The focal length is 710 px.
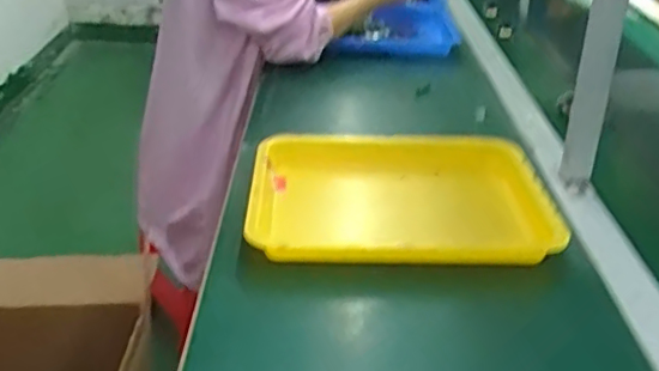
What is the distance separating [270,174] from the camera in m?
0.848

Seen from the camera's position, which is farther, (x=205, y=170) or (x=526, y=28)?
(x=526, y=28)

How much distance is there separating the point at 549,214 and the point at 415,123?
42.6 cm

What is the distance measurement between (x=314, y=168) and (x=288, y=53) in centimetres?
40.1

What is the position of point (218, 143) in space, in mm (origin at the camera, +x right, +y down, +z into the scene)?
(-210, -80, 1335)

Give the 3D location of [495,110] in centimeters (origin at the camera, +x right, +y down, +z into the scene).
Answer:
(25.0, -11.3, 106.4)

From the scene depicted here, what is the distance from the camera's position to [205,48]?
4.224 ft

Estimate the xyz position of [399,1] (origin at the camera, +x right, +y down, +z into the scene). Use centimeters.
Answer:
(14.0, -36.8, 141.2)

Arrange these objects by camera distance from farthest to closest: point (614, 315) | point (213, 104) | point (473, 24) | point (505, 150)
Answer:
point (473, 24), point (213, 104), point (505, 150), point (614, 315)

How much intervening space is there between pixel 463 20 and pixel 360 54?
0.331 m

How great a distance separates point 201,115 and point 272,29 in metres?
0.240

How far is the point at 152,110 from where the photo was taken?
1.368m

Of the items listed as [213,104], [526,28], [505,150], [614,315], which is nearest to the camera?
[614,315]

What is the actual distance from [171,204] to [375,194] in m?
0.672

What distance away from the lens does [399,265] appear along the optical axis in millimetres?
712

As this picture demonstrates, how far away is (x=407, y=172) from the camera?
86.5cm

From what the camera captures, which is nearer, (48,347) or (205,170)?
(48,347)

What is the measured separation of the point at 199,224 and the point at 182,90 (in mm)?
278

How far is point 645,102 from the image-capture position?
1441 millimetres

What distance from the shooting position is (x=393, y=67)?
122.8 centimetres

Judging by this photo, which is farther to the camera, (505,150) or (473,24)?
(473,24)

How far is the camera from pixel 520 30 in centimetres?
265.9

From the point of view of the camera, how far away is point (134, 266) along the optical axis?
1215mm
